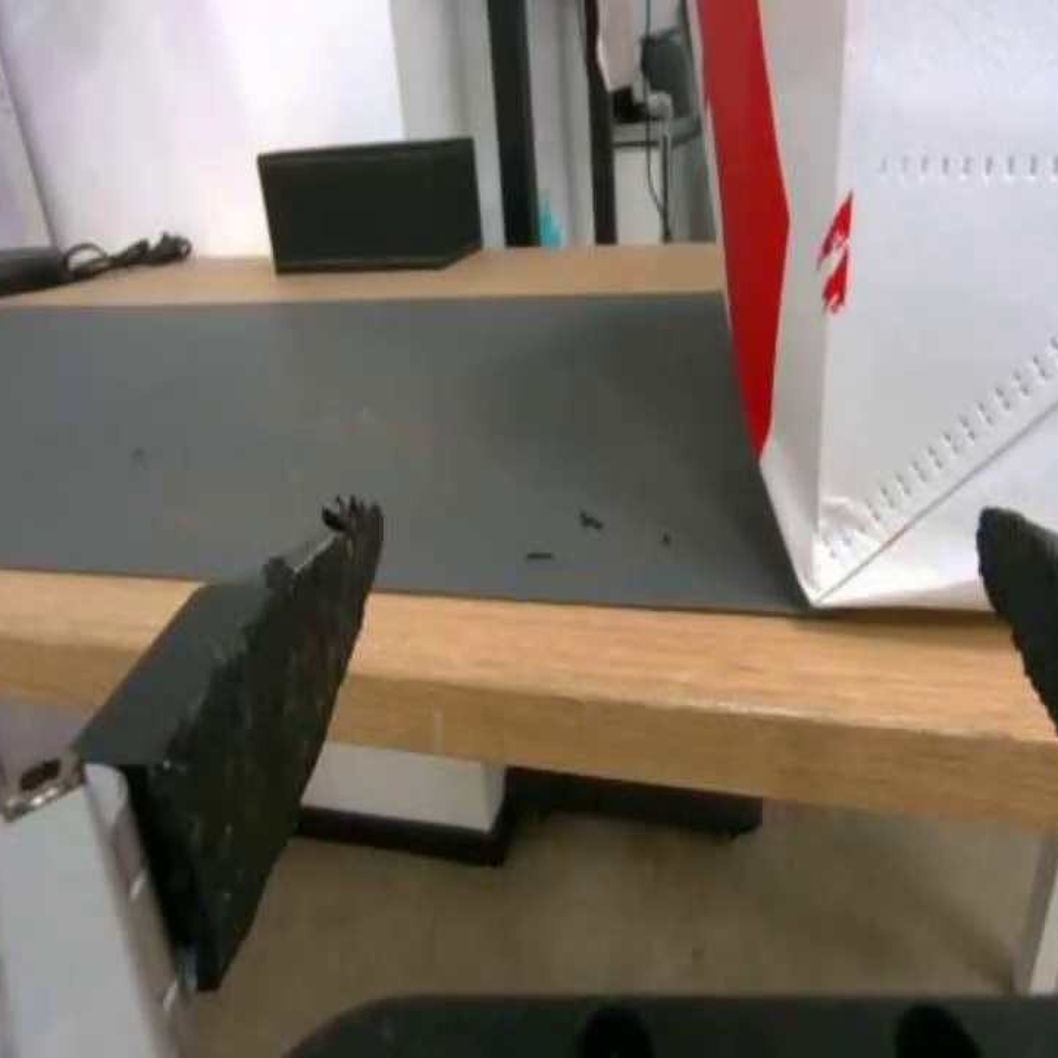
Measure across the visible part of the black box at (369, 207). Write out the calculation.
Physical size ~ 22.8 cm
Edge pixels: (268, 216), (478, 199)
Apparent size = sqrt((478 - 268)**2 + (216 - 199)**2) = 211 px
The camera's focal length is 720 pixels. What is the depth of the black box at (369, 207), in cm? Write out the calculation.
Distance from the camera = focal length * physical size / apparent size = 720 * 22.8 / 211 = 77.8 cm
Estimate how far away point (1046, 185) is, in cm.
19.3
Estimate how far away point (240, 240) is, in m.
0.946
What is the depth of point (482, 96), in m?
1.052
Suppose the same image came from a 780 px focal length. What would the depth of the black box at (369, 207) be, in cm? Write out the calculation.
Distance from the camera = focal length * physical size / apparent size = 780 * 22.8 / 211 = 84.3 cm
